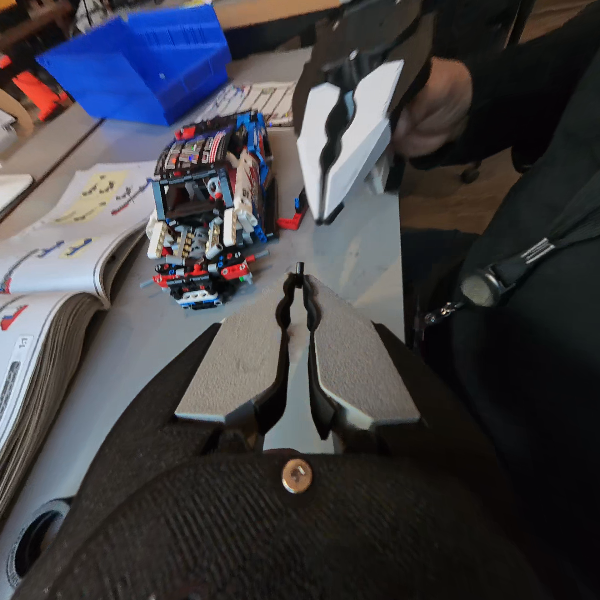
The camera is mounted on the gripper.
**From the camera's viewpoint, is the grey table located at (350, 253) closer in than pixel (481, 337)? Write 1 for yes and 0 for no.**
0

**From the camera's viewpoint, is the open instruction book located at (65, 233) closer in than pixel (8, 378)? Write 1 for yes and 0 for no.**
0

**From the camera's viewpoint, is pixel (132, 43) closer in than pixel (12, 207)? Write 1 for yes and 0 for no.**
0

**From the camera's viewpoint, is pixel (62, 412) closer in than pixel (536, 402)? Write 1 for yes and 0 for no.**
0

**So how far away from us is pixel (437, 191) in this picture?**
Depth: 46.9 inches.

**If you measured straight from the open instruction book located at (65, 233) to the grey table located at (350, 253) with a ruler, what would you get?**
The distance is about 13.7 inches.

